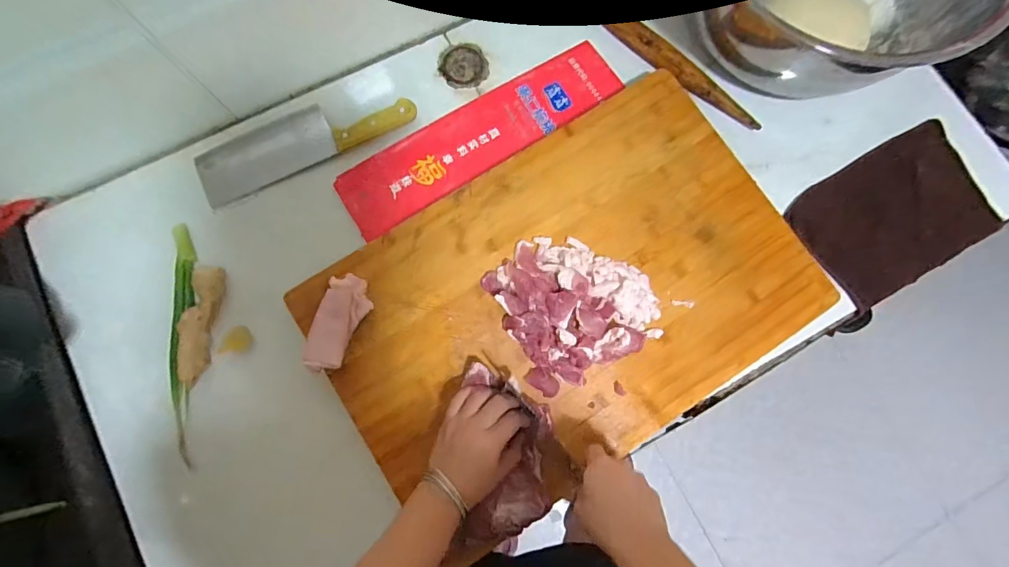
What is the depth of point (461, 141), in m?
0.58
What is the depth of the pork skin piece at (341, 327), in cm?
50.1
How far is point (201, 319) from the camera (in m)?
0.51
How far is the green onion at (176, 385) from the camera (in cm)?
51.7
